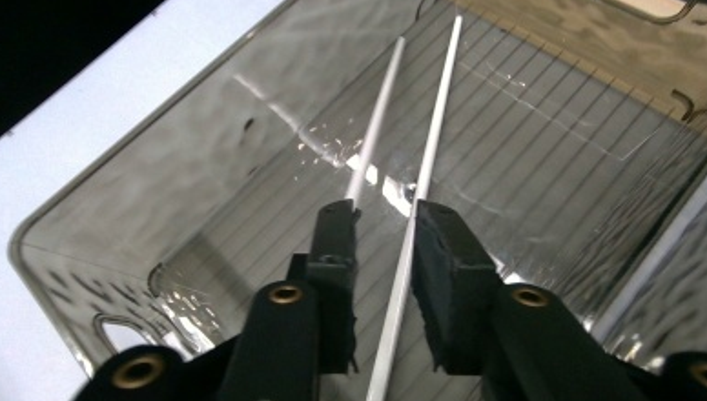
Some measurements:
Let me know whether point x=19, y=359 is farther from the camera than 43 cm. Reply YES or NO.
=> NO
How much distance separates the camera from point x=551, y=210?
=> approx. 19.0 cm
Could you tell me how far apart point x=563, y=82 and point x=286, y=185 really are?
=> approx. 15.8 cm
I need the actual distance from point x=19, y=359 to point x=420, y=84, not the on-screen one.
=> approx. 25.9 cm
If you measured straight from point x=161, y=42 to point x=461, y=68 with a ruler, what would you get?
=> approx. 20.2 cm
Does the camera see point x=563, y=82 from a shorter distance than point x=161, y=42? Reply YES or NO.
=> YES
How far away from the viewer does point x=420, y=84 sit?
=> approx. 22.5 cm
